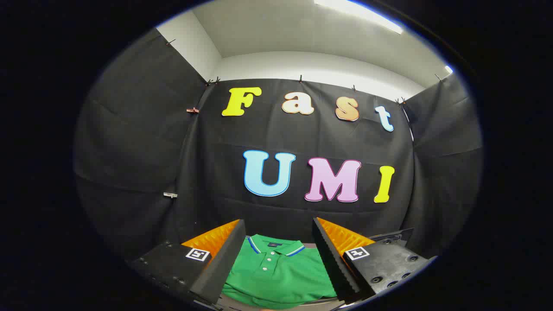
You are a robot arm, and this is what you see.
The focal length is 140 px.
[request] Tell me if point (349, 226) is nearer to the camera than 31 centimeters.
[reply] no
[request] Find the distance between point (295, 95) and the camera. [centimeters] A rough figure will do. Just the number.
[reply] 96
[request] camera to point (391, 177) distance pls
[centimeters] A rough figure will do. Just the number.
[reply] 82
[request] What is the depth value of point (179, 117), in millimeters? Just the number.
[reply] 737
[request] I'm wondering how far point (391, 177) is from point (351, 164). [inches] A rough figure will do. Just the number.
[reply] 16
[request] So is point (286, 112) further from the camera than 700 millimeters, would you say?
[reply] yes
